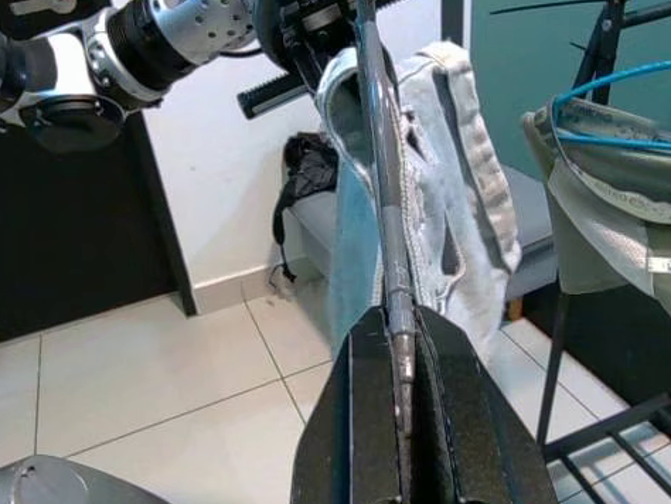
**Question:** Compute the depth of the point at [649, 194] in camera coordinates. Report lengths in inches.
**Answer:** 21.4 inches, roughly.

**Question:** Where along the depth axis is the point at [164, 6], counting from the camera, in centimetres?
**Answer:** Estimated at 36.8 centimetres.

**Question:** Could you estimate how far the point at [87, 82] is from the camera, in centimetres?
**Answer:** I'd estimate 38.9 centimetres.

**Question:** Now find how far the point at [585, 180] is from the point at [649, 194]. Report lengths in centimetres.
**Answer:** Best guess: 6.0 centimetres.

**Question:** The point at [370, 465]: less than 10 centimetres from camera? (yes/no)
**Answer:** Yes.

